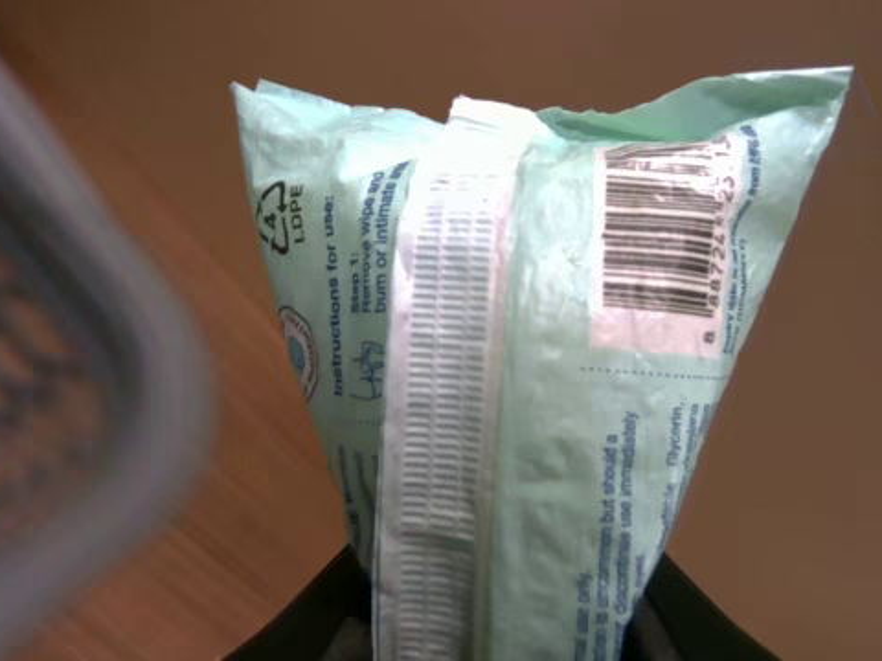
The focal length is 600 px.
Input: Would the barcode sit on the right once the photo is rotated through 180 degrees?
Output: no
Input: From the camera's angle, does the barcode head right if it's pushed away from the package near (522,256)?
Output: yes
